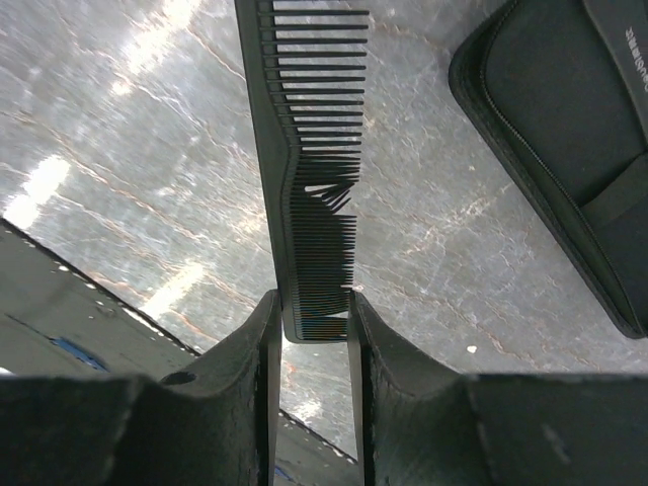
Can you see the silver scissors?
No
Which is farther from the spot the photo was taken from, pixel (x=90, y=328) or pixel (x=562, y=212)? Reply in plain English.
Comparing pixel (x=562, y=212) and pixel (x=90, y=328), the more distant object is pixel (x=90, y=328).
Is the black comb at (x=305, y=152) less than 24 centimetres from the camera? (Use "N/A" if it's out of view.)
Yes
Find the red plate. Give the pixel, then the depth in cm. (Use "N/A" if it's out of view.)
N/A
